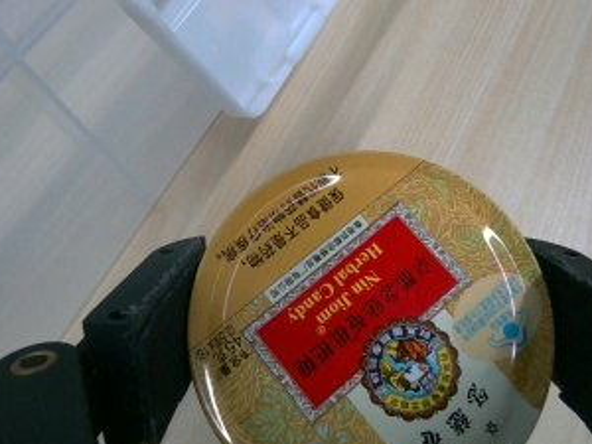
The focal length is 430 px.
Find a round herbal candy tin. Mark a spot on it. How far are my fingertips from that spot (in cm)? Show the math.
Where the fingertips would meet: at (360, 265), depth ≈ 11.4 cm
Round herbal candy tin: at (371, 320), depth ≈ 7.5 cm
Forward = object depth - fingertip depth = 7.5 - 11.4 = -3.9 cm
Right of the fingertips ≈ -0.1 cm
Down from the fingertips ≈ 0.7 cm
Distance = √(forward² + right² + down²) = √((-3.9)² + (-0.1)² + 0.7²) = 4.0 cm
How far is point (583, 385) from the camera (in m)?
0.077
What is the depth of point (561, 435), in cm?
15.3
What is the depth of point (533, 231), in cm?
17.5
